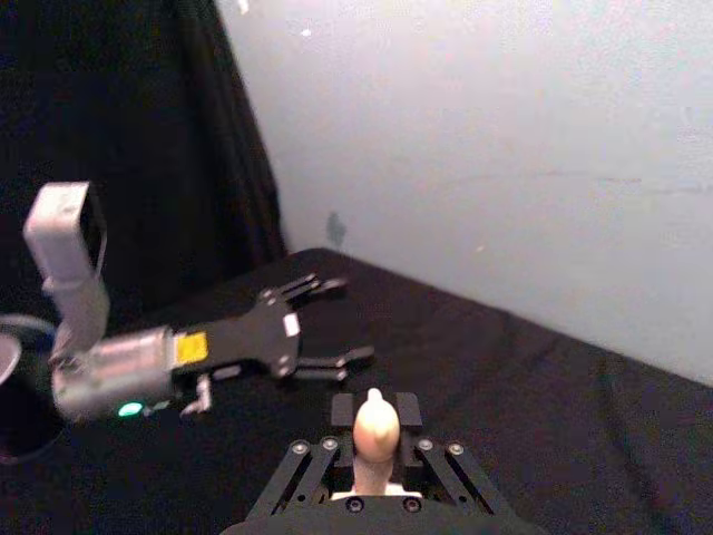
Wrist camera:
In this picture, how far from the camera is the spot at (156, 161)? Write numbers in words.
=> Thirty-three inches
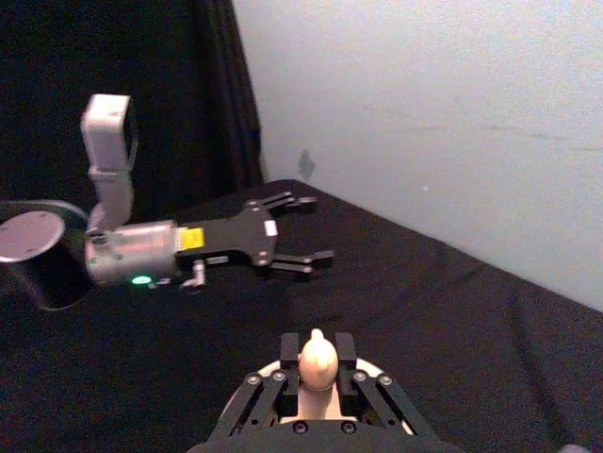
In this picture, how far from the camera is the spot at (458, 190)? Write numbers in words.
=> Twenty inches
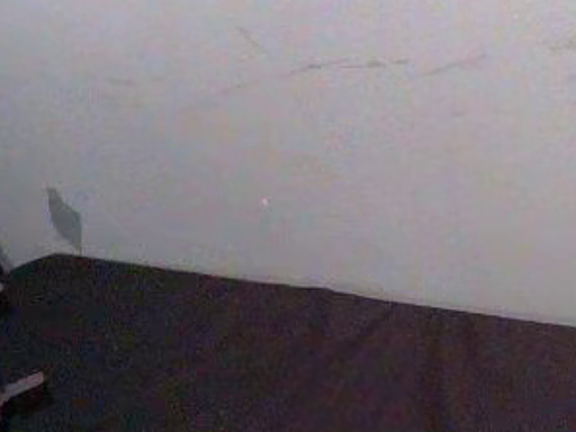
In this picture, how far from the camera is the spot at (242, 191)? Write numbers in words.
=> Twenty-five inches
